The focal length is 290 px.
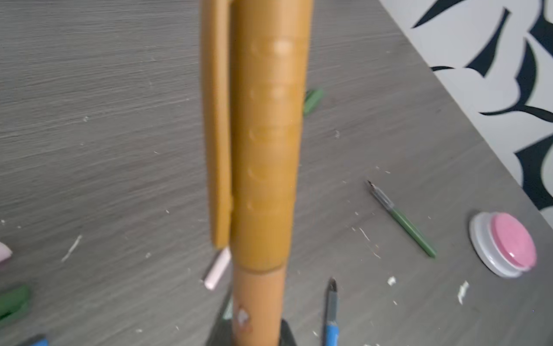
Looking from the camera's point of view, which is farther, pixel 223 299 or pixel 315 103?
pixel 315 103

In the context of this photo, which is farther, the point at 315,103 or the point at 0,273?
the point at 315,103

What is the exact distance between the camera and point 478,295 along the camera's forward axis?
0.403 m

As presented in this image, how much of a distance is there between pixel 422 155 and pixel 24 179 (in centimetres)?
51.9

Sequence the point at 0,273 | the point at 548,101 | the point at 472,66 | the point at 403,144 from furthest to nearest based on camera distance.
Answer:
the point at 472,66 > the point at 548,101 > the point at 403,144 > the point at 0,273

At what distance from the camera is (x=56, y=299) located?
0.701 feet

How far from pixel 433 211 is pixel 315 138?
19.8cm

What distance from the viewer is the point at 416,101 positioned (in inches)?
21.70

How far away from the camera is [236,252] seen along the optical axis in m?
0.058

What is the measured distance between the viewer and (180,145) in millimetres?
315

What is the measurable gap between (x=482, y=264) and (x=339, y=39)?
1.319 feet

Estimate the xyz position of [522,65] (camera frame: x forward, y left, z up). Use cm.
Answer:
(57.2, -44.4, 18.3)

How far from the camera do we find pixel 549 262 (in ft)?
1.628

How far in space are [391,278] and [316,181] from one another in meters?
0.137

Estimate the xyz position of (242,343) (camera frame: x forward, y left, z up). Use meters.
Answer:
(0.066, 0.008, -0.036)

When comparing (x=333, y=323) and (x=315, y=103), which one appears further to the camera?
(x=315, y=103)

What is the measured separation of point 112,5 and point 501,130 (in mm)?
721

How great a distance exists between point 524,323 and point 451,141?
268mm

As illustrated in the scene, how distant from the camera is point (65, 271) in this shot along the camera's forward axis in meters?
0.223

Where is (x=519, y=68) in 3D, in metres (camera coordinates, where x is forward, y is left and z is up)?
(0.576, -0.441, 0.178)

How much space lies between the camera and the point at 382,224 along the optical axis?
0.389 metres

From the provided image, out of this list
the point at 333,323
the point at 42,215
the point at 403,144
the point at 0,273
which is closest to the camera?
the point at 0,273

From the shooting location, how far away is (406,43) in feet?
2.084
